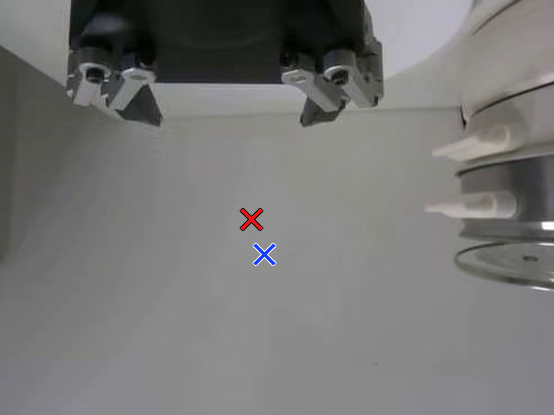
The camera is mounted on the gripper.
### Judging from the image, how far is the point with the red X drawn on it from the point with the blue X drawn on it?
around 6.9 cm

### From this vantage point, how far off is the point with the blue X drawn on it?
around 68.7 cm

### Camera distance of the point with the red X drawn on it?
around 68.8 cm

